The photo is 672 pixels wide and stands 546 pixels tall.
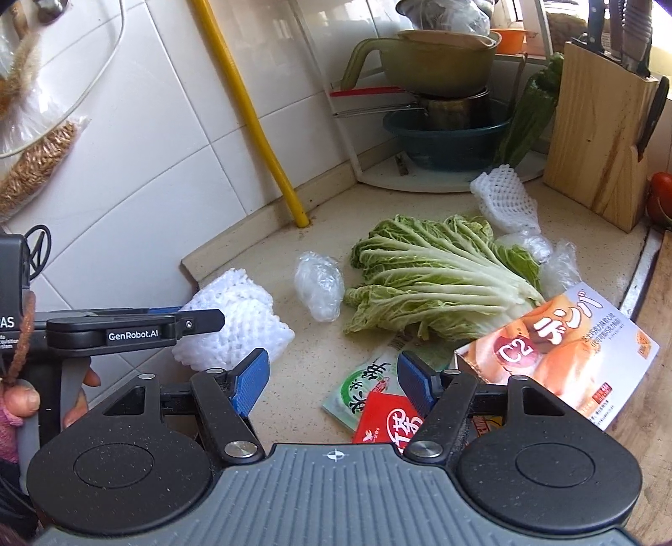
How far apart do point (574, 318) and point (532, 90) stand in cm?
31.1

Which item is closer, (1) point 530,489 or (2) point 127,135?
(1) point 530,489

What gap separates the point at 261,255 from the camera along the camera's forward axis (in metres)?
0.448

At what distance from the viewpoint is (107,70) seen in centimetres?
25.2

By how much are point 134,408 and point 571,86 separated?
44.8 centimetres

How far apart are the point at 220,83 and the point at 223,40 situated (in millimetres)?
63

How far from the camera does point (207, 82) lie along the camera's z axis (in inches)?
13.24

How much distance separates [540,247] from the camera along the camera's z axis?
235 mm

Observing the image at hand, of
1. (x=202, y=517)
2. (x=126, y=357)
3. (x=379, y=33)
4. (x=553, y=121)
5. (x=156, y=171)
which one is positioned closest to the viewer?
(x=202, y=517)

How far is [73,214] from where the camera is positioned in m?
0.319

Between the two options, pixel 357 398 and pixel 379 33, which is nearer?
pixel 357 398

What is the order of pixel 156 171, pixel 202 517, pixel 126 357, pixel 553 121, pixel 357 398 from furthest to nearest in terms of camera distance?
pixel 126 357 → pixel 156 171 → pixel 553 121 → pixel 357 398 → pixel 202 517

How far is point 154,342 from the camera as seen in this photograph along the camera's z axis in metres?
0.164

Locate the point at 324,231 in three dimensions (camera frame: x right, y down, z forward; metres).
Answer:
(-0.014, -0.074, 0.441)

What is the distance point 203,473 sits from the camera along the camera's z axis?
0.158ft

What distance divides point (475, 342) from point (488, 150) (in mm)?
336

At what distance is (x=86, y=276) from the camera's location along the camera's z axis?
36.6 cm

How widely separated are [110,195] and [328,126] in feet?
1.113

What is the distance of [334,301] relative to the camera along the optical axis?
296 mm

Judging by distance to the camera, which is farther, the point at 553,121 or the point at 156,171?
the point at 156,171

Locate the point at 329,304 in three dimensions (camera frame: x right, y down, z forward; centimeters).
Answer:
(-0.5, 1.9, 29.4)

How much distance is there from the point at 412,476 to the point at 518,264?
24.4 centimetres

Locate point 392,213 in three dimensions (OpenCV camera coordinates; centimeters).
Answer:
(7.9, -9.5, 42.1)
